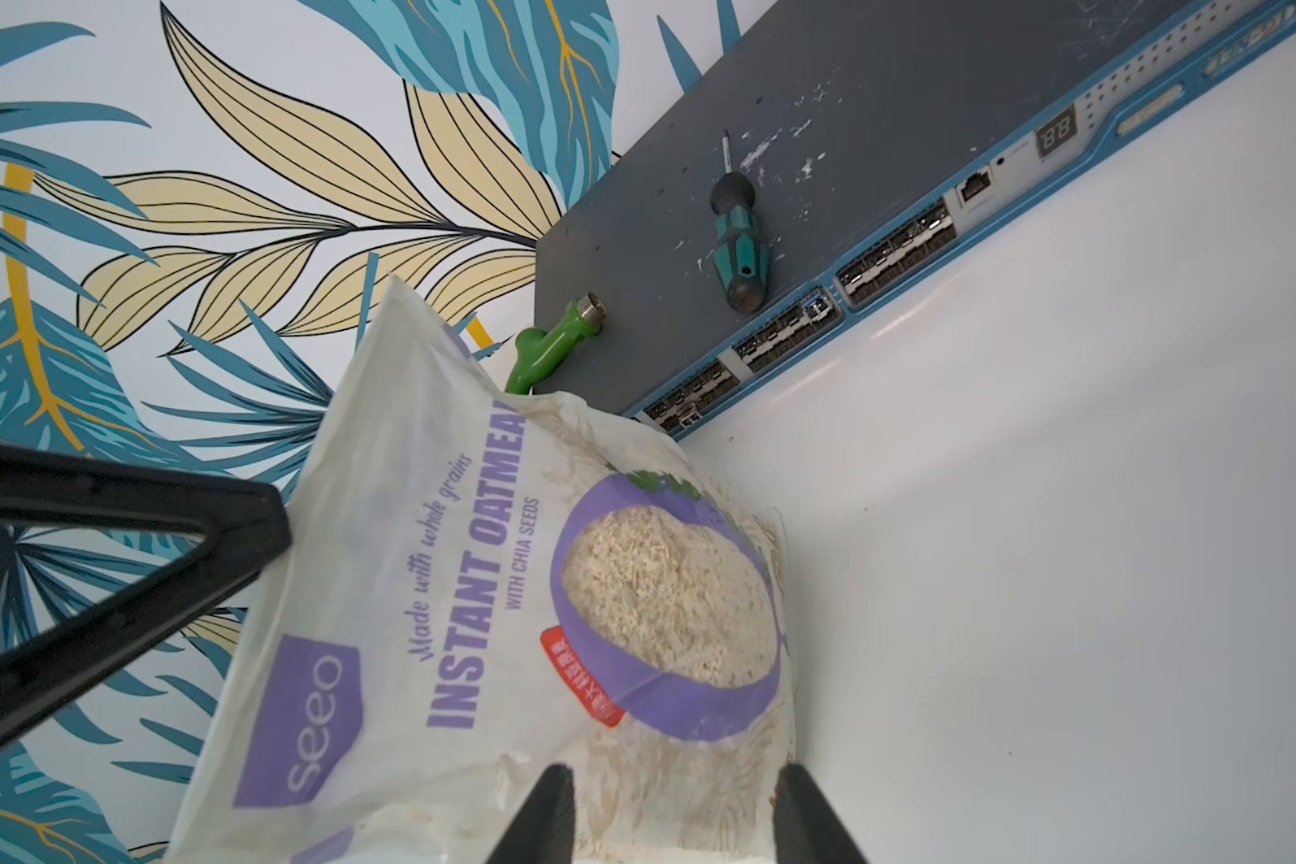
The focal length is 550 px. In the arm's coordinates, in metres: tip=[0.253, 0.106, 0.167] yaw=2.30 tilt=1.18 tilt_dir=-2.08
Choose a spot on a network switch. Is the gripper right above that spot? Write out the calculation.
Network switch: at (876, 110)
Where the gripper would land: (948, 839)
Error right in the picture ≈ 0.063 m, ignoring height (the point only appears left of the landing spot because of the viewpoint)
Error up in the picture ≈ 0.323 m
Picture right, in the arm's axes = (cos(yaw), sin(yaw)) = (cos(2.30), sin(2.30)) = (-0.666, 0.746)
Picture up, in the arm's axes = (-sin(yaw), cos(yaw)) = (-0.746, -0.666)
Move = error right × picture right + error up × picture up = 0.063 × (-0.666, 0.746) + 0.323 × (-0.746, -0.666) = (-0.283, -0.168) m
Goal = tip + move = (0.253, 0.106) + (-0.283, -0.168) = (-0.030, -0.062) m
Distance to move = √((-0.283)² + (-0.168)²) = 0.329 m
Lined up (within 0.02 m)? 0.329 ≥ 0.02, so no
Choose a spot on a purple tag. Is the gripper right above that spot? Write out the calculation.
Purple tag: at (299, 726)
Where the gripper would land: (948, 839)
Error right in the picture ≈ -0.074 m
Error up in the picture ≈ 0.013 m
Picture right, in the arm's axes = (cos(yaw), sin(yaw)) = (cos(2.30), sin(2.30)) = (-0.666, 0.746)
Picture up, in the arm's axes = (-sin(yaw), cos(yaw)) = (-0.746, -0.666)
Move = error right × picture right + error up × picture up = -0.074 × (-0.666, 0.746) + 0.013 × (-0.746, -0.666) = (0.040, -0.064) m
Goal = tip + move = (0.253, 0.106) + (0.040, -0.064) = (0.293, 0.042) m
Distance to move = √(0.040² + (-0.064)²) = 0.075 m
Lined up (within 0.02 m)? 0.075 ≥ 0.02, so no
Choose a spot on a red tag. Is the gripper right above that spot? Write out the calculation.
Red tag: at (583, 679)
Where the gripper would land: (948, 839)
Error right in the picture ≈ -0.054 m
Error up in the picture ≈ 0.032 m
Picture right, in the arm's axes = (cos(yaw), sin(yaw)) = (cos(2.30), sin(2.30)) = (-0.666, 0.746)
Picture up, in the arm's axes = (-sin(yaw), cos(yaw)) = (-0.746, -0.666)
Move = error right × picture right + error up × picture up = -0.054 × (-0.666, 0.746) + 0.032 × (-0.746, -0.666) = (0.012, -0.062) m
Goal = tip + move = (0.253, 0.106) + (0.012, -0.062) = (0.265, 0.044) m
Distance to move = √(0.012² + (-0.062)²) = 0.063 m
Lined up (within 0.02 m)? 0.063 ≥ 0.02, so no
